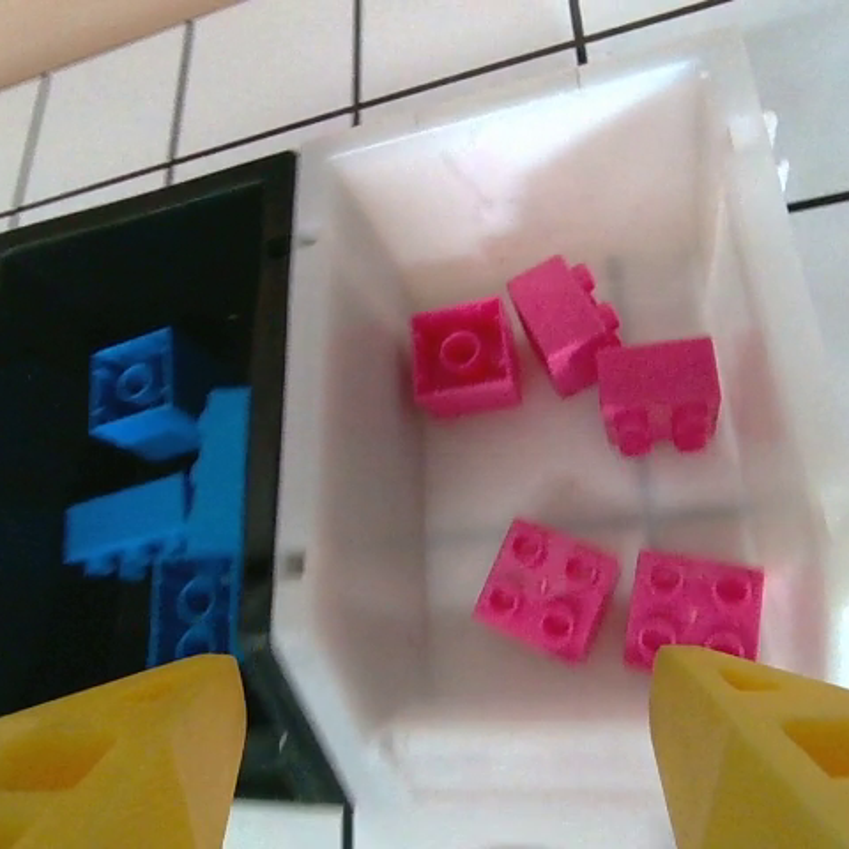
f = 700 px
Seen from the camera, in which direction would pushing the pink lego at pixel (547, 591) sideways first bring it nearer to the pink brick at pixel (688, 600): left or right?
right
Between the pink lego at pixel (547, 591) and the pink brick at pixel (688, 600), which has the larger pixel column number, counting from the image's left edge: the pink brick at pixel (688, 600) or the pink lego at pixel (547, 591)?
the pink brick
